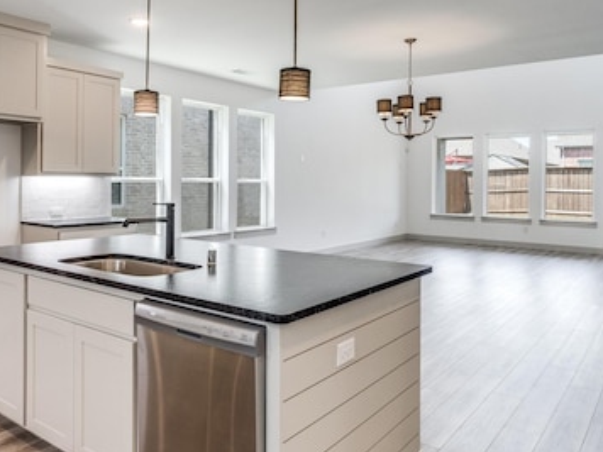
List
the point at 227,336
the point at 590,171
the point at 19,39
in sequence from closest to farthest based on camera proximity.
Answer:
1. the point at 227,336
2. the point at 19,39
3. the point at 590,171

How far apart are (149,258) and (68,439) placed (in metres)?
0.89

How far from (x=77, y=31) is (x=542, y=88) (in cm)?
846

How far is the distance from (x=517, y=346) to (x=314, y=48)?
10.9ft

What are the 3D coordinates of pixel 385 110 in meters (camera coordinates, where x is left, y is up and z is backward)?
(-0.92, 1.30, -6.00)

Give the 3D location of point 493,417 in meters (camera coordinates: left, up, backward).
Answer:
(-1.04, -1.03, -3.06)

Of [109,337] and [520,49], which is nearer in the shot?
[109,337]

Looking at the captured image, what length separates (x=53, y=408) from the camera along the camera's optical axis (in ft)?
7.90

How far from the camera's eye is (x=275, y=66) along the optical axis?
6.21 m

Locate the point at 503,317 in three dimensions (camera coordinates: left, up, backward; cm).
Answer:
(-187, -84, -520)

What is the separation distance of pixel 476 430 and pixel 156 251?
6.33 ft

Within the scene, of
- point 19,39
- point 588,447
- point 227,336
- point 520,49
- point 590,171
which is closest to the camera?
point 227,336

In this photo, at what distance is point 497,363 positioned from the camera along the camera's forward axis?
3925mm

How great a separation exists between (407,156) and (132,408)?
10.3m

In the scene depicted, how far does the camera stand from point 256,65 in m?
6.09

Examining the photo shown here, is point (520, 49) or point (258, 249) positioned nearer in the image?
point (258, 249)

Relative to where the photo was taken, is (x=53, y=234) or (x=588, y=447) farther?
(x=53, y=234)

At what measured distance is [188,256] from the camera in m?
2.74

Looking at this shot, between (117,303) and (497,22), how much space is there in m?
4.08

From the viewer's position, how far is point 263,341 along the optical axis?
5.53 feet

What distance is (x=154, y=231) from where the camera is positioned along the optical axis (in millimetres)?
6228

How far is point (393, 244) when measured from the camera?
35.6ft

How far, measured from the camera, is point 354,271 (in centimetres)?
233
